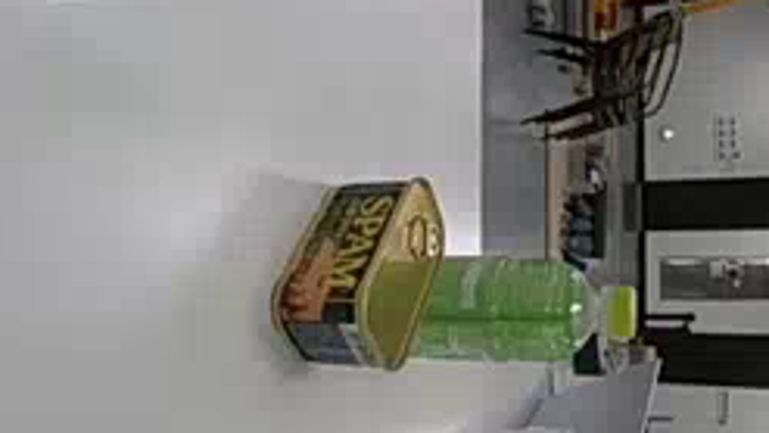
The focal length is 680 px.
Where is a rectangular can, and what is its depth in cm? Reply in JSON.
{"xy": [353, 291], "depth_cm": 30.0}
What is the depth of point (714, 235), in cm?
774.2
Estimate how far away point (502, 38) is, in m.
3.676
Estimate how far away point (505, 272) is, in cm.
39.6
